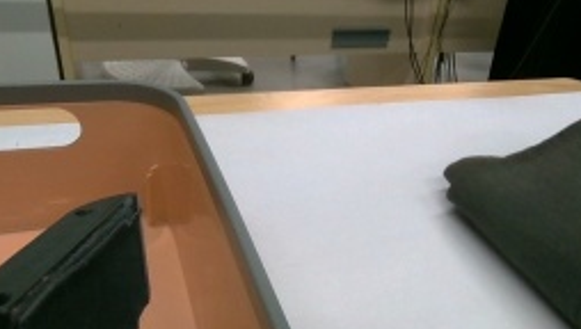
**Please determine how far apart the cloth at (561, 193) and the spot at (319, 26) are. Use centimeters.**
135.2cm

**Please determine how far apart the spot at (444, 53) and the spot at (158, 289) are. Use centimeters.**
174.3cm

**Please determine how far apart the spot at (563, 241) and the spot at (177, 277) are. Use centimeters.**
21.6cm

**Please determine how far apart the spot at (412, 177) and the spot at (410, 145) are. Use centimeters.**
5.7cm

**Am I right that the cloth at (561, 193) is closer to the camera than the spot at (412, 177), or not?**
Yes

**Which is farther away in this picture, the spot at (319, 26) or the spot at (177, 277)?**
The spot at (319, 26)

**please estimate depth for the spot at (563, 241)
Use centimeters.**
27.0cm

